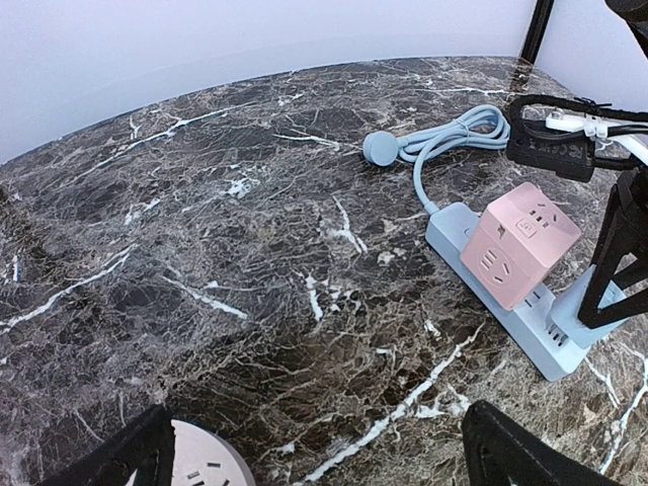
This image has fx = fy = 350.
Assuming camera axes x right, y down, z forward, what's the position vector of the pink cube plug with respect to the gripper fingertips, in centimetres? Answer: (12.6, -5.4, 9.9)
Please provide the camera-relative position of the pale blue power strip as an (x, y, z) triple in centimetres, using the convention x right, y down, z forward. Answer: (13.6, 3.9, 24.9)
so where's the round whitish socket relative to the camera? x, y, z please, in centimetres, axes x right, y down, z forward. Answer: (-6.4, 12.7, 16.3)
